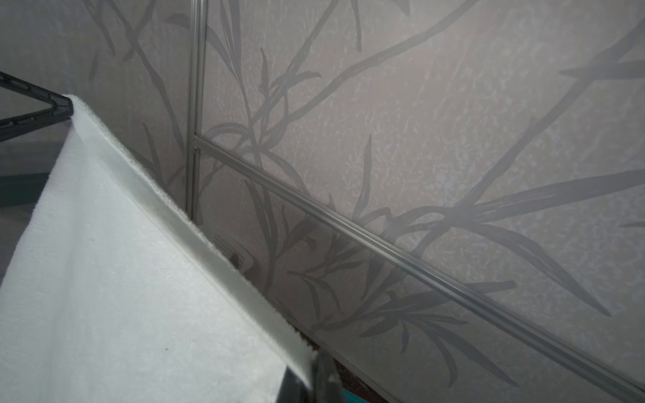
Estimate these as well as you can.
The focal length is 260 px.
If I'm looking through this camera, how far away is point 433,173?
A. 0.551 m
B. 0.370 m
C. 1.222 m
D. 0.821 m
A. 0.551 m
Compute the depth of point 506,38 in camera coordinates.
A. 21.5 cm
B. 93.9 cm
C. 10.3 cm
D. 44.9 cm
D. 44.9 cm
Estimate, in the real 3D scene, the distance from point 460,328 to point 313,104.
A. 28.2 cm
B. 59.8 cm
B. 59.8 cm
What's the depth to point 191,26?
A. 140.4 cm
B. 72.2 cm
B. 72.2 cm
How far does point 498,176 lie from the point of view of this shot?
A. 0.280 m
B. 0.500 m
B. 0.500 m
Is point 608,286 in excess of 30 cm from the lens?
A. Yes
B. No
A. Yes
